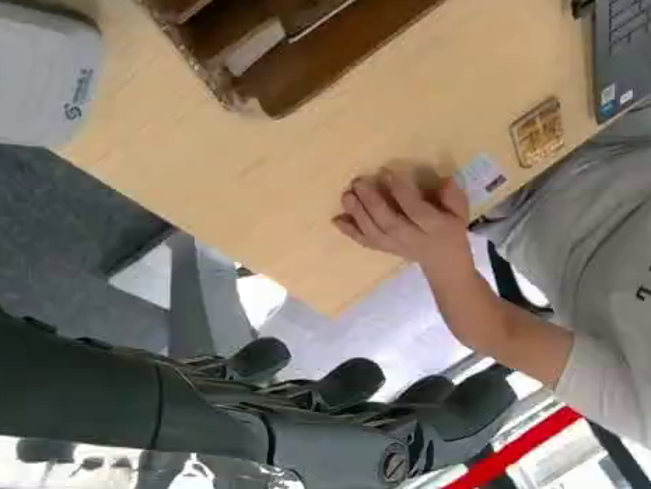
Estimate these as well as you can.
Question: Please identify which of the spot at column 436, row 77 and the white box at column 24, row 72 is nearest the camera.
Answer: the white box at column 24, row 72

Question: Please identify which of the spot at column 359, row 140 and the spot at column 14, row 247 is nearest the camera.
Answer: the spot at column 359, row 140

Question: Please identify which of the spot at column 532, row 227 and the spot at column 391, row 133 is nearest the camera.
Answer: the spot at column 391, row 133

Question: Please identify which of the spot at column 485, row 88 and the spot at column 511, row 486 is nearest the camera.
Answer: the spot at column 485, row 88

